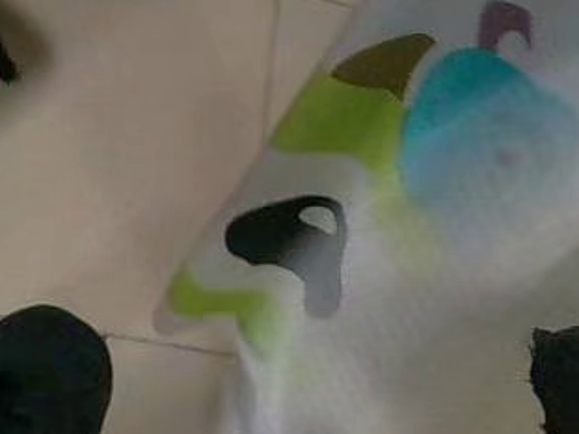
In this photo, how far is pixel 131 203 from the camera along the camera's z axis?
0.871 m

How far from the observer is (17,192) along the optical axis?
2.785 feet

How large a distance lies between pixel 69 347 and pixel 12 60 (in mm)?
895

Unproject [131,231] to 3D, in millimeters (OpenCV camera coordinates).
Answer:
(-186, 18, 860)

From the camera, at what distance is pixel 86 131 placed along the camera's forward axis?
892 millimetres

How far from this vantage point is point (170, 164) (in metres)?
0.900

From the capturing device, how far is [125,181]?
879 mm

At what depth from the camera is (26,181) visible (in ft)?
2.807

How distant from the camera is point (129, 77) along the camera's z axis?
3.050 feet

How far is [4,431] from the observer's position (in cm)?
6.8

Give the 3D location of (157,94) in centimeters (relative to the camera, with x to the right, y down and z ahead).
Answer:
(-16.6, -15.0, 93.0)

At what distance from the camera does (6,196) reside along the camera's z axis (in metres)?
0.845

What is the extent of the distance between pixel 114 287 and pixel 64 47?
0.313 metres

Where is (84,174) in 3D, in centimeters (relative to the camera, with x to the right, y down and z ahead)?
(-24.3, -4.9, 87.3)

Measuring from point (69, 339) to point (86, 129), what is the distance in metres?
0.839
